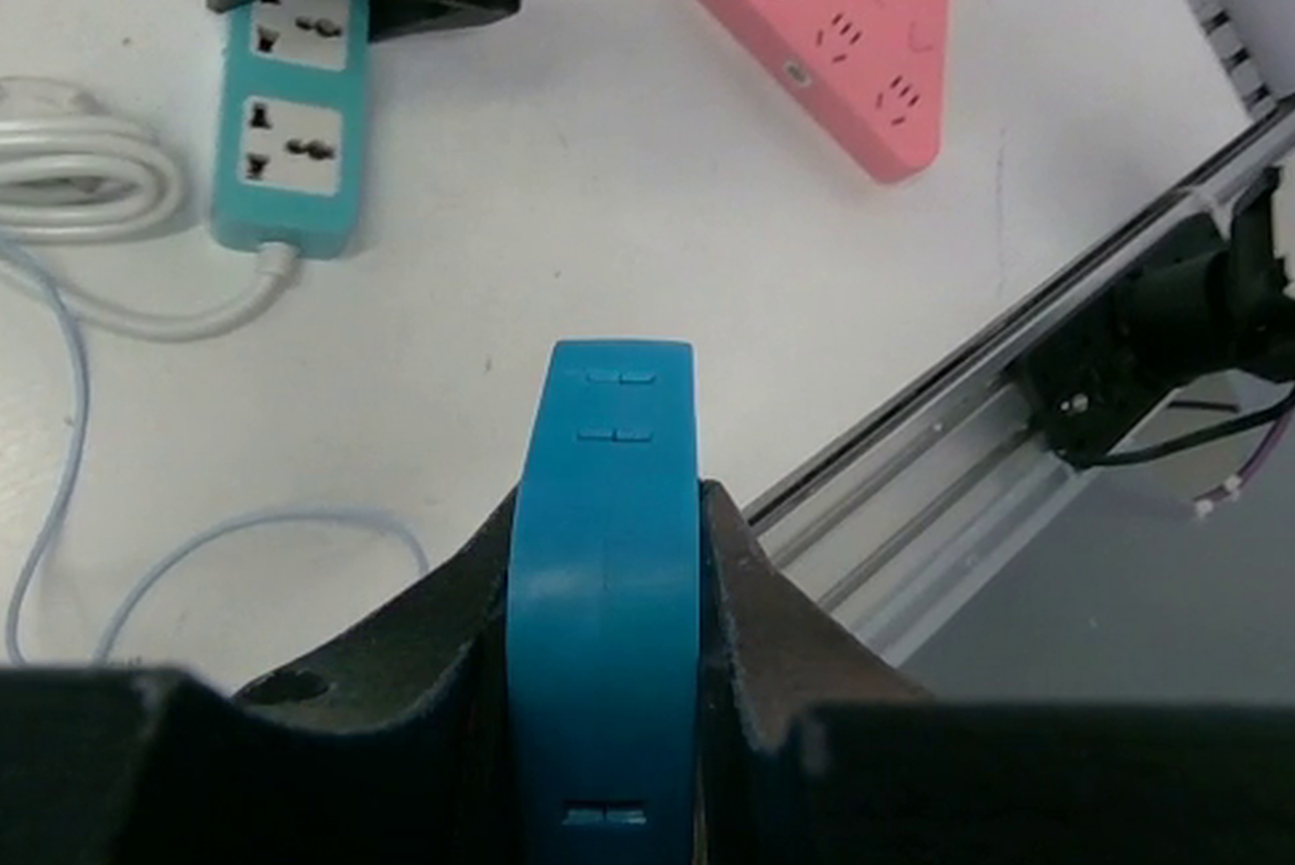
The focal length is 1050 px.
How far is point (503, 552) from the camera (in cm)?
10.9
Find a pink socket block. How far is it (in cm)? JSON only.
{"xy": [833, 1], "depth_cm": 49.4}
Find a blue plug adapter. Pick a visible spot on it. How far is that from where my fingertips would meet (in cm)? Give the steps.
Where the fingertips would meet: at (632, 498), depth ≈ 14.9 cm
Blue plug adapter: at (291, 134), depth ≈ 37.4 cm
Ahead = object depth - fingertip depth = 37.4 - 14.9 = 22.5 cm
Right of the fingertips ≈ -13.2 cm
Down from the fingertips ≈ -10.4 cm
Total distance = √(ahead² + right² + down²) = √(22.5² + (-13.2)² + (-10.4)²) = 28.1 cm
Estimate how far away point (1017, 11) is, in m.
0.604
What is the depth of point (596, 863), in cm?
9.5
